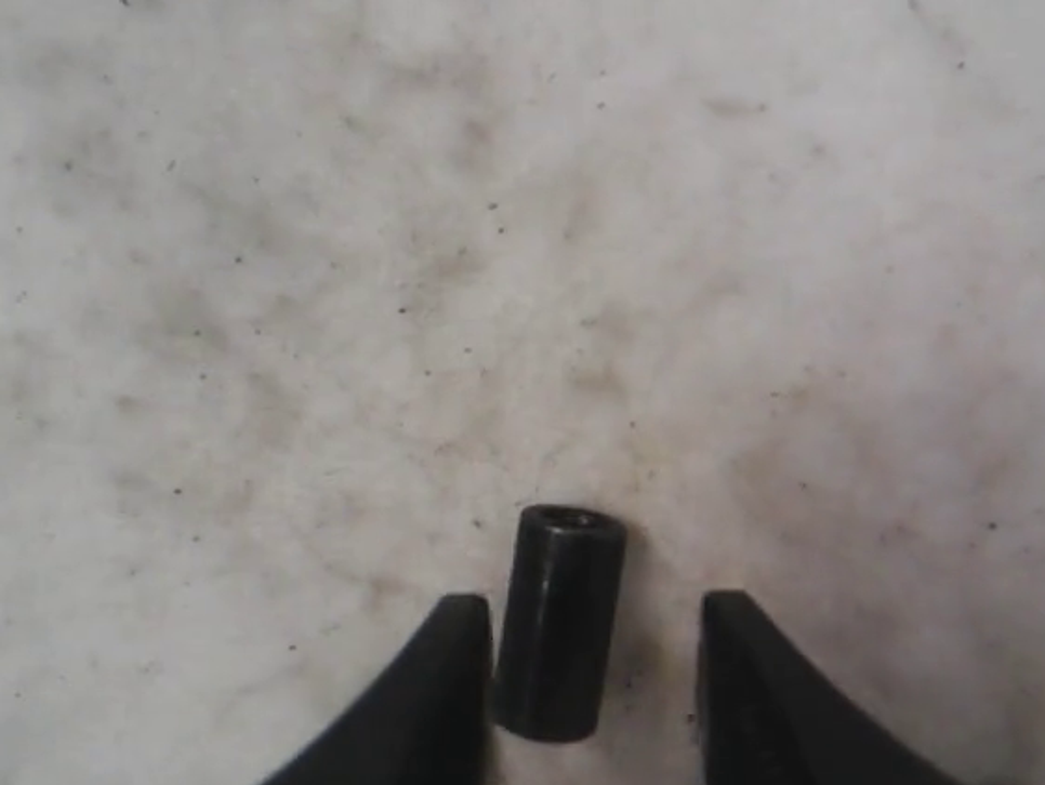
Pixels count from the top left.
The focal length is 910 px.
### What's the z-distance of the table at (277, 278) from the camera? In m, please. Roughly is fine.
0.16m

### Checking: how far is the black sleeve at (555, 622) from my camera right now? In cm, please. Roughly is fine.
14cm

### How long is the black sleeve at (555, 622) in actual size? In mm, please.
36mm

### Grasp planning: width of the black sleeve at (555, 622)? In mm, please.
17mm

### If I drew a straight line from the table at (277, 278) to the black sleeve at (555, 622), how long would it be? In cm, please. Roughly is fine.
7cm

